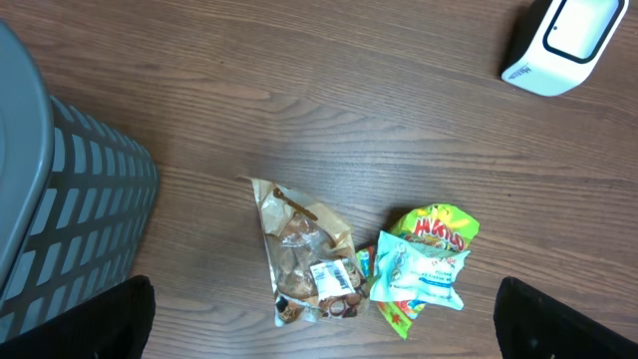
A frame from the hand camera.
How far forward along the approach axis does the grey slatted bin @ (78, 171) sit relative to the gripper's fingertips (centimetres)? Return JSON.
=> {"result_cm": 12.0}
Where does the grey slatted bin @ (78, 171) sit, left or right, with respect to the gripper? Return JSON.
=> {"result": "left"}
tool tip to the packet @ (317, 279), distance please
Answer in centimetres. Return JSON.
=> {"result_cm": 30.8}
